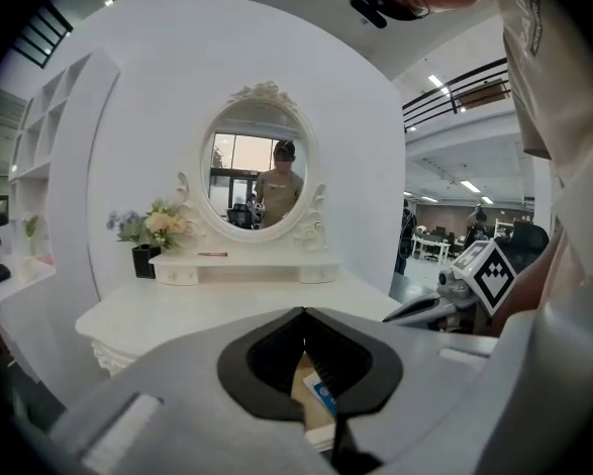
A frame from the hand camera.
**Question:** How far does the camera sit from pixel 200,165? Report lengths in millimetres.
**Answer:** 560

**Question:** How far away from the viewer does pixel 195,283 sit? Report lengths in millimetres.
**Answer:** 514

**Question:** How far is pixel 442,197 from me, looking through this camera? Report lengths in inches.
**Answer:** 146.9

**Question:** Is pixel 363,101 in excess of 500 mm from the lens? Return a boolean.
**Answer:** true

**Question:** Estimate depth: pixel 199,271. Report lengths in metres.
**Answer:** 0.526

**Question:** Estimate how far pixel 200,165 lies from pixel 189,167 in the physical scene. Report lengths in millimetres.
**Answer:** 48

